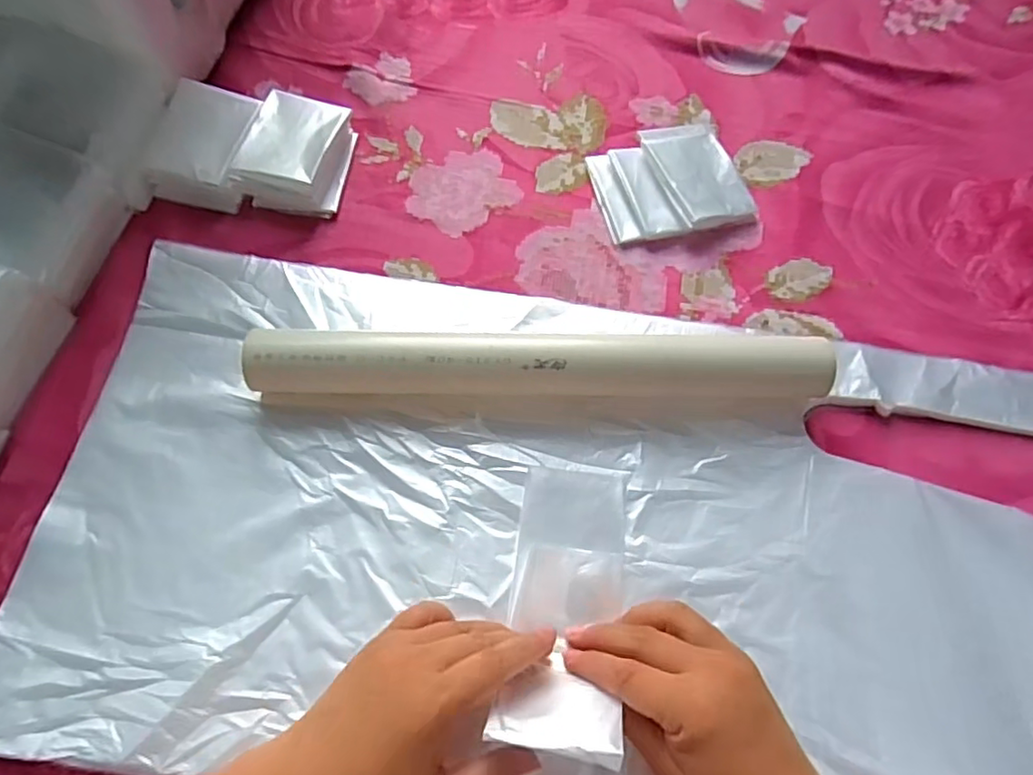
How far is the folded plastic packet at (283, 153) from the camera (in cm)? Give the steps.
Edge pixels: (306, 97), (276, 210)
Physical size ≈ 9.0 cm
Apparent size = √((306 − 276)² + (210 − 97)²) = 117 px
Focal length ≈ 610 px
Depth = focal length × physical size / apparent size = 610 × 9.0 / 117 = 46.9 cm
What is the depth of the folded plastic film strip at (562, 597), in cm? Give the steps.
Edge pixels: (602, 472), (554, 755)
Physical size ≈ 15.8 cm
Apparent size = √((602 − 554)² + (755 − 472)²) = 287 px
Depth = focal length × physical size / apparent size = 610 × 15.8 / 287 = 33.6 cm
